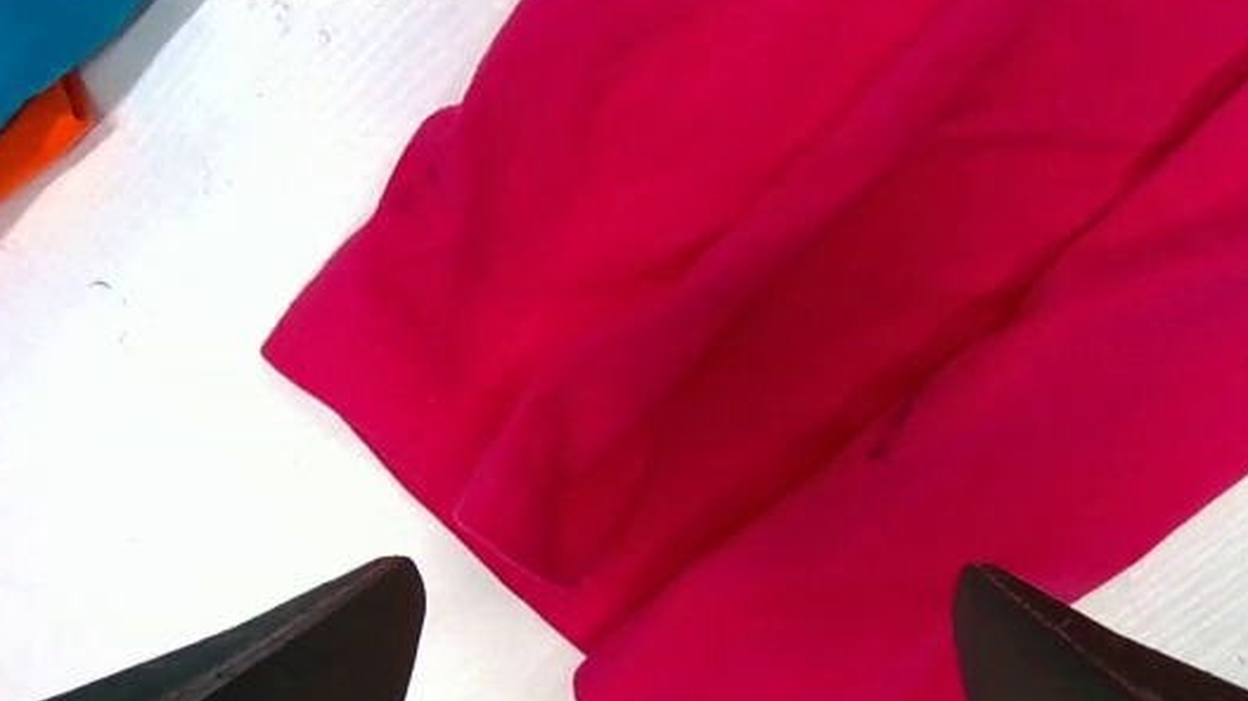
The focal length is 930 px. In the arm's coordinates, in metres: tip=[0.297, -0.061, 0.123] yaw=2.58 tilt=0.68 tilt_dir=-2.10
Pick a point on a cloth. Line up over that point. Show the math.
Cloth: at (858, 245)
Going straight down, the gripper lands at: (712, 461)
Gap right in the picture ≈ 0.036 m
Gap up in the picture ≈ 0.057 m
Picture right, in the arm's axes = (cos(yaw), sin(yaw)) = (cos(2.58), sin(2.58)) = (-0.846, 0.533)
Picture up, in the arm's axes = (-sin(yaw), cos(yaw)) = (-0.533, -0.846)
Move = gap right × picture right + gap up × picture up = 0.036 × (-0.846, 0.533) + 0.057 × (-0.533, -0.846) = (-0.061, -0.029) m
New position = tip + move = (0.297, -0.061) + (-0.061, -0.029) = (0.236, -0.090) m
Length of the move = √((-0.061)² + (-0.029)²) = 0.068 m
Lined up already (within 0.02 m)? 0.068 ≥ 0.02, so no
